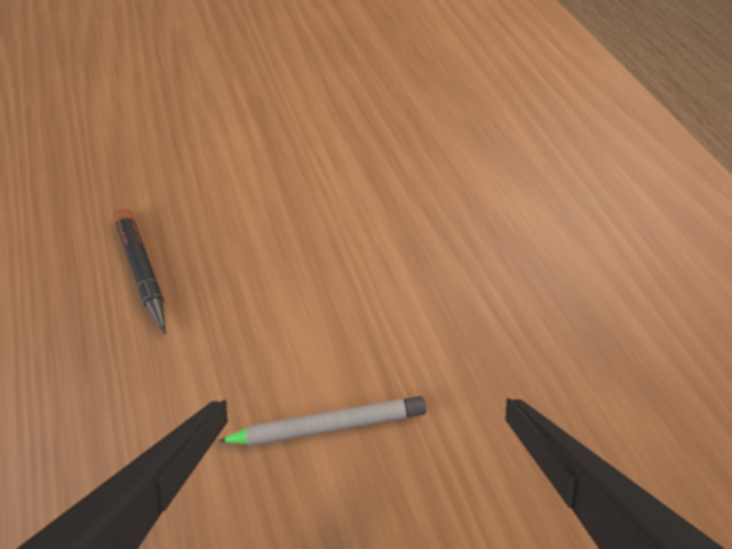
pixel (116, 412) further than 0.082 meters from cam Yes
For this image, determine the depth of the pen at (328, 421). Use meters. 0.157
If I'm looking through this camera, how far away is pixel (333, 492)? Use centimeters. 15.5
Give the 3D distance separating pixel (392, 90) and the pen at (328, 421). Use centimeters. 22.4
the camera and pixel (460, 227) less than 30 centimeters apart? Yes
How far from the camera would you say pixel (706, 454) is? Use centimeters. 15.4
